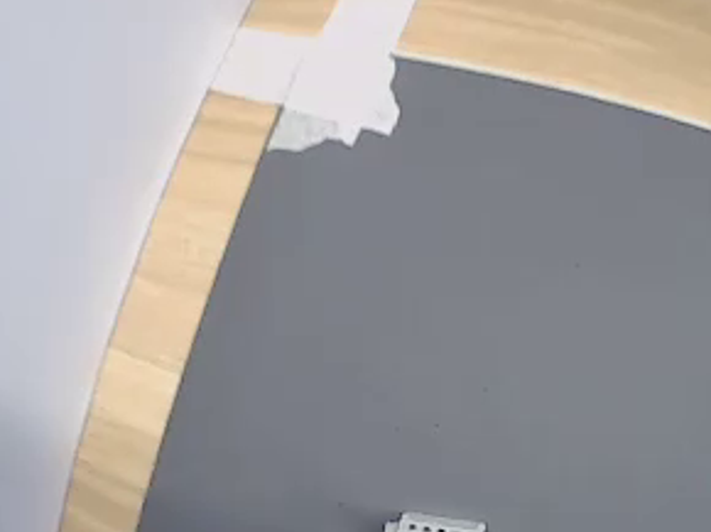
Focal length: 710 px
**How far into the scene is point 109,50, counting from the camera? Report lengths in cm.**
18.9

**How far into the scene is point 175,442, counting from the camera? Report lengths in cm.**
21.7

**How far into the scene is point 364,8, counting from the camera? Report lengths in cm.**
25.8

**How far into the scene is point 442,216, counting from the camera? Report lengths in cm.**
22.5

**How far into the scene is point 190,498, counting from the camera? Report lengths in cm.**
21.0

